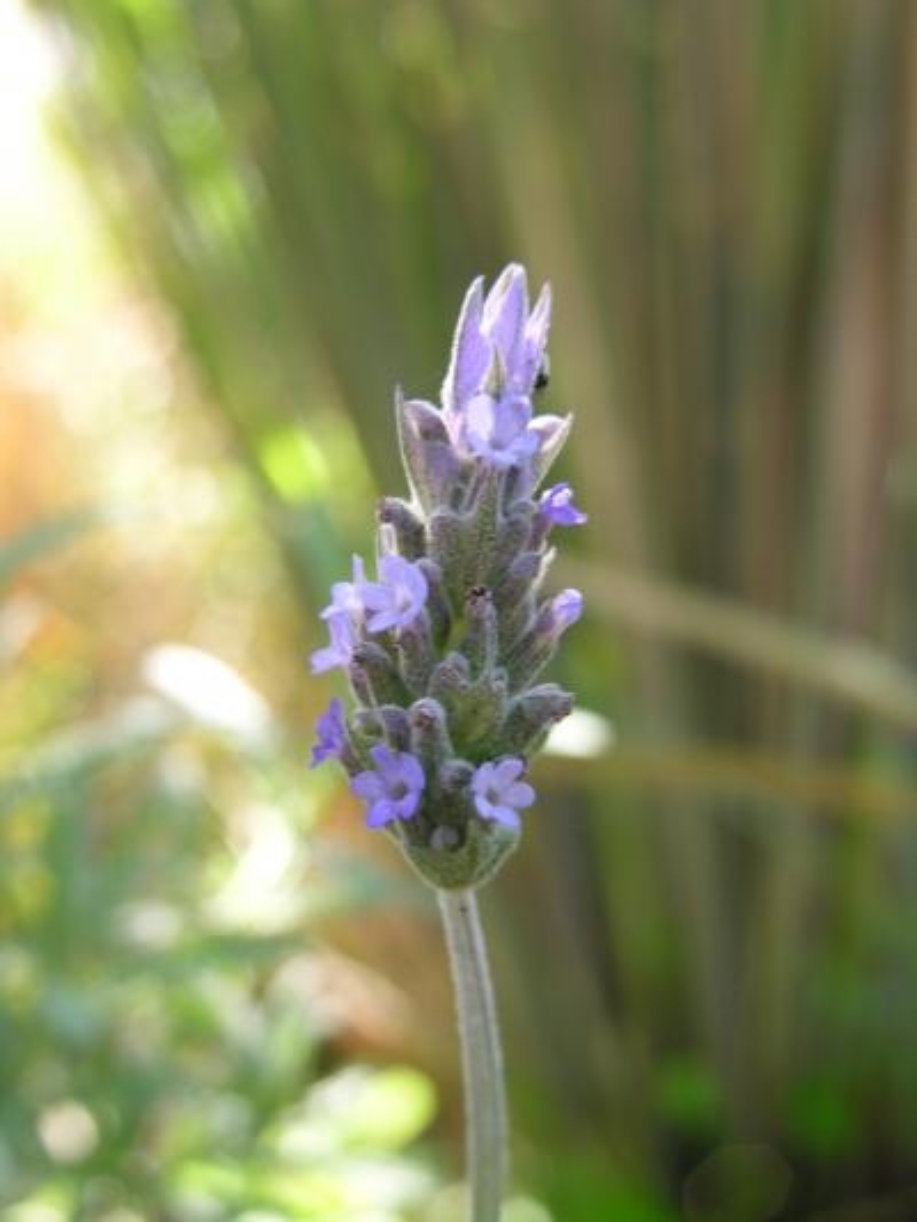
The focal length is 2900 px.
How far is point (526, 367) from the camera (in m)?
0.19
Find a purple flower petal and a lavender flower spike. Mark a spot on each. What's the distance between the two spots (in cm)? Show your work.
Purple flower petal: pixel (468, 351), depth: about 18.9 cm
Lavender flower spike: pixel (459, 604), depth: about 19.0 cm
Difference across the image: about 1.6 cm
Depth difference = 19.0 - 18.9 = 0.1 cm
Distance = sqrt(difference across the image^2 + depth difference^2) = sqrt(1.6^2 + 0.1^2) = 1.6 cm
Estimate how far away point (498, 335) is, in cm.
19.0
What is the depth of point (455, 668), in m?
0.18
